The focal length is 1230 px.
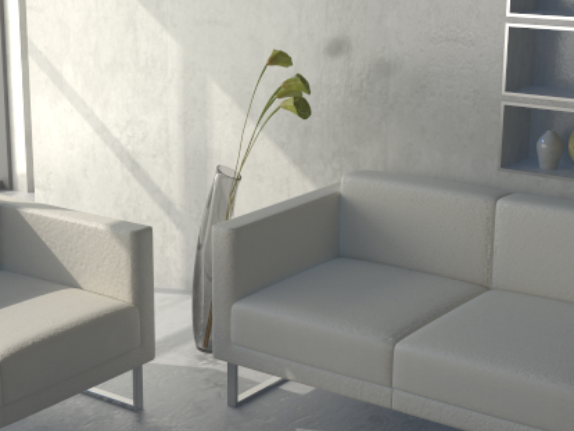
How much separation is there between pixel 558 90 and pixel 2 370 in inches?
79.5

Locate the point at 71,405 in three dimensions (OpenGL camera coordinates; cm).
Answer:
(-69, -61, -389)

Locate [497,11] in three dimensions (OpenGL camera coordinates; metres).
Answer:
(0.67, 0.65, -3.99)

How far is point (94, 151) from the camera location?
5152 millimetres

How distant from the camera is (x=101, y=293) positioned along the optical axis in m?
3.83

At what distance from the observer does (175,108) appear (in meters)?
4.85

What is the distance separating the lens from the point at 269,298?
149 inches

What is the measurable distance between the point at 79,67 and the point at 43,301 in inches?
65.3

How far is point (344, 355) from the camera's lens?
3.57 metres

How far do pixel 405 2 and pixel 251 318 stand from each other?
1.22 metres

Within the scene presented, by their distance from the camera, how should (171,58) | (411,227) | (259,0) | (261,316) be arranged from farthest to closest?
(171,58) > (259,0) > (411,227) > (261,316)

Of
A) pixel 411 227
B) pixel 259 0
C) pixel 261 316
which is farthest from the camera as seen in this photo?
pixel 259 0

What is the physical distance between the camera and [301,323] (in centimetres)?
364

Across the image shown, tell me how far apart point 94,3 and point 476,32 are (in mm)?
1694

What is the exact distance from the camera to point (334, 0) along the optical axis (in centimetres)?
433

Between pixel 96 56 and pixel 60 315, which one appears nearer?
pixel 60 315

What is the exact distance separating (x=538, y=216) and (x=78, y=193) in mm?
2218

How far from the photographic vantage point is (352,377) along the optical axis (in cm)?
359

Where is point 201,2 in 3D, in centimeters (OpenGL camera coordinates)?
(-32, 81, -466)

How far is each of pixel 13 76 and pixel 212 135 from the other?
2077 millimetres

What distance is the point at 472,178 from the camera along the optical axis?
417 cm

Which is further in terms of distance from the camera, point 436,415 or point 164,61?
point 164,61

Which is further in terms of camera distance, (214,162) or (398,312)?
(214,162)
